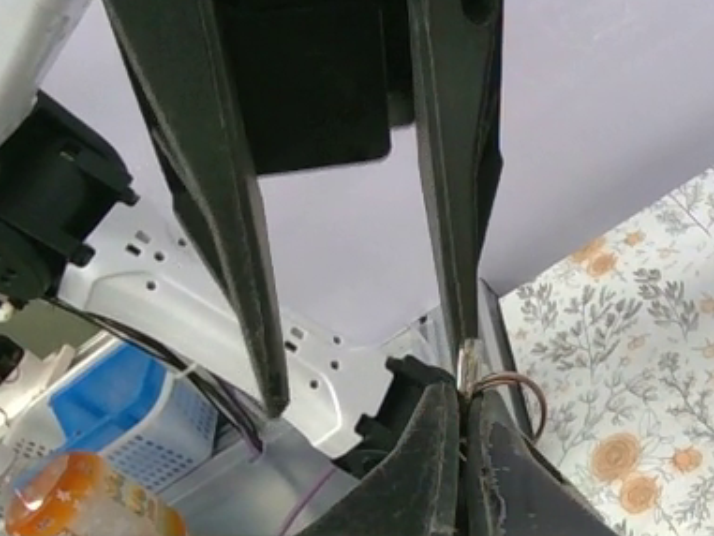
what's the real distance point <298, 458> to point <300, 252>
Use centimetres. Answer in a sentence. Point <298, 458> and point <300, 252> sit about 21cm from each other.
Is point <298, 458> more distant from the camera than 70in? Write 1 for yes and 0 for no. 0
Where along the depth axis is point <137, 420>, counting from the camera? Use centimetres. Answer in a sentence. From where the picture was taken, point <137, 420> is about 90cm away.
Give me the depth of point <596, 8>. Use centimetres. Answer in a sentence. Point <596, 8> is at a depth of 70cm.
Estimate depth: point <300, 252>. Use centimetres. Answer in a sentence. Along the camera's viewing axis, point <300, 252> is 83cm out.
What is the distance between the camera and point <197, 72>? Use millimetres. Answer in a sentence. Point <197, 72> appears at a camera distance of 168mm.
